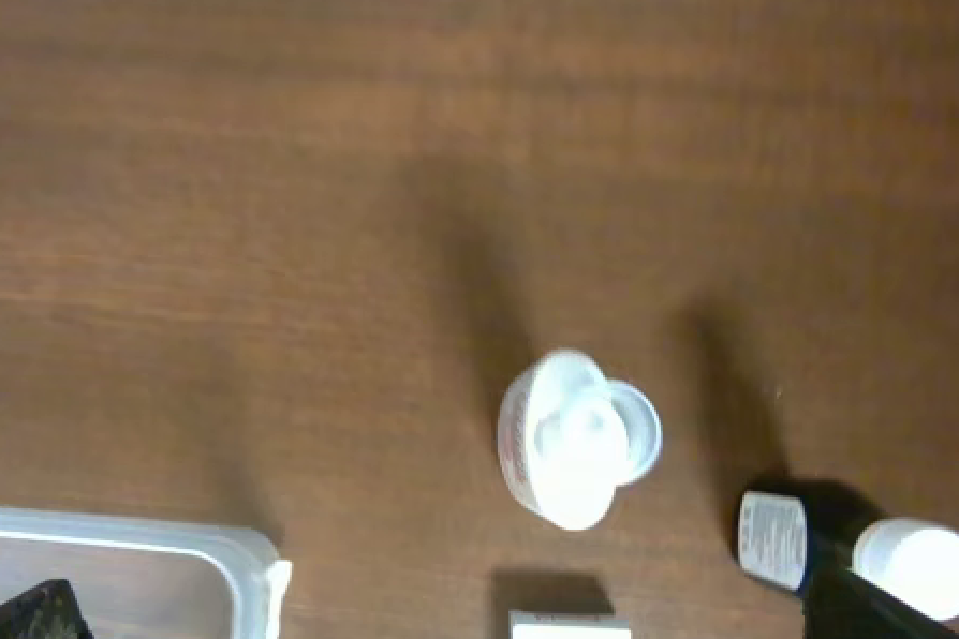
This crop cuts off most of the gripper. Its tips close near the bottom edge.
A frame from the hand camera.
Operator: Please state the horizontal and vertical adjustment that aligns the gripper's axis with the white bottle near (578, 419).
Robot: 52 mm right and 39 mm down
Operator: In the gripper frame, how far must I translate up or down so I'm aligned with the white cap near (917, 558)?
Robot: 77 mm down
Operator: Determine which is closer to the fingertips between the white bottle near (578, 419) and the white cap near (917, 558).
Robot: The white bottle
